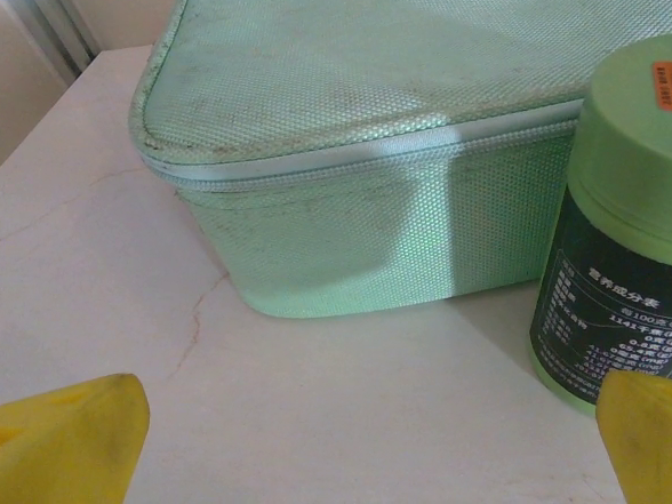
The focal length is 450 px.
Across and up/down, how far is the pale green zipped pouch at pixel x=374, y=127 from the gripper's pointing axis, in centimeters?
Go 0.1cm right and 4.4cm up.
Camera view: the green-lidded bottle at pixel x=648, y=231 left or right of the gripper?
Going by the photo, right.
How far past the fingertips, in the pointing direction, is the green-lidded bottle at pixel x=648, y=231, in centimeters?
1.2cm.
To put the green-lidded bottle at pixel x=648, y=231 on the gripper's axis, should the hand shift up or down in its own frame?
You'd move up.
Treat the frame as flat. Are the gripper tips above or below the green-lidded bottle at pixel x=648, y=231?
The gripper tips appear below the green-lidded bottle at pixel x=648, y=231 in the frame.
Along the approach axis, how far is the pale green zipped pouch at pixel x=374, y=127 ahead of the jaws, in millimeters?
51mm in the pointing direction.
